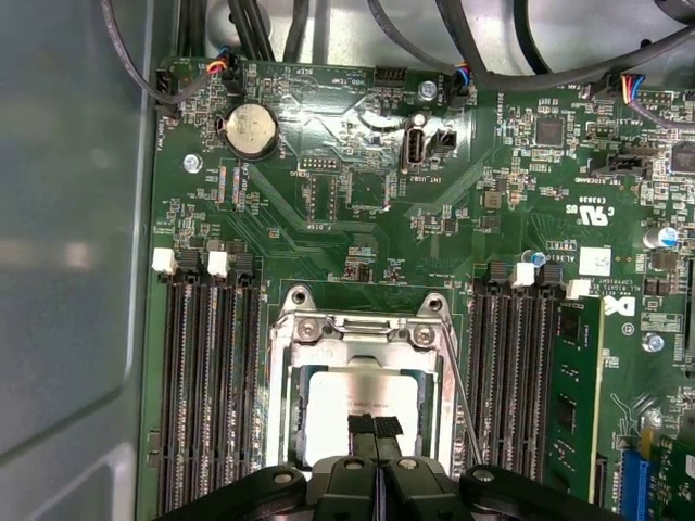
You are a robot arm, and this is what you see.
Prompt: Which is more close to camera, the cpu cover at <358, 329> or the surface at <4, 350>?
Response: The surface at <4, 350>

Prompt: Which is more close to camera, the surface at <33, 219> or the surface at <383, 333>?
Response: The surface at <33, 219>

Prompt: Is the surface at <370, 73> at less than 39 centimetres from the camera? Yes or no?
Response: Yes

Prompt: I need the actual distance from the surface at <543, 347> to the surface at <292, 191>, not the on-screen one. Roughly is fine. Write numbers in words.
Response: Twelve centimetres

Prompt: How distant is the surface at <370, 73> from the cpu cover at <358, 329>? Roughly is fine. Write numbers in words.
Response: Eleven centimetres

